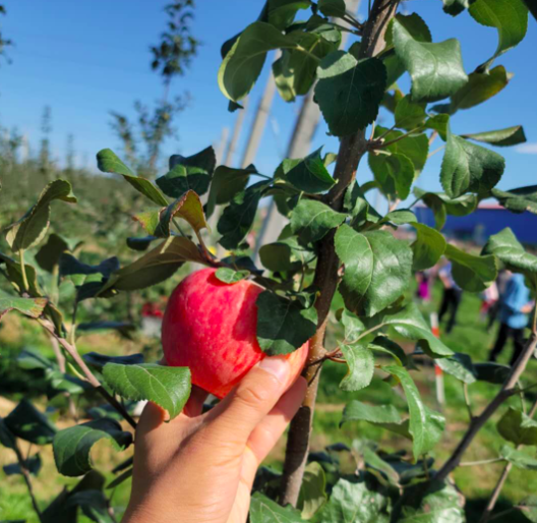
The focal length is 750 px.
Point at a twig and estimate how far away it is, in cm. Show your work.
Position in the image: (88, 372)
Edges: (39, 318), (135, 427)
Apparent span = √((135 − 39)² + (427 − 318)²) = 145 px
Actual span ≈ 8.4 cm
Depth = focal length × actual span ÷ apparent span = 750 × 8.4 ÷ 145 = 43.4 cm
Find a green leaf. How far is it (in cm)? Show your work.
Position in the image: (155, 266)
Edges: (101, 292), (195, 245)
Apparent span = √((195 − 101)² + (292 − 245)²) = 105 px
Actual span ≈ 6.1 cm
Depth = focal length × actual span ÷ apparent span = 750 × 6.1 ÷ 105 = 43.6 cm
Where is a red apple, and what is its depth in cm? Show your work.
Position in the image: (217, 332)
Edges: (174, 290), (289, 386)
Apparent span = √((289 − 174)² + (386 − 290)²) = 150 px
Actual span ≈ 8.3 cm
Depth = focal length × actual span ÷ apparent span = 750 × 8.3 ÷ 150 = 41.5 cm
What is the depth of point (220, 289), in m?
0.422
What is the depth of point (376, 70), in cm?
38.1
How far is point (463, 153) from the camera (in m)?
0.375
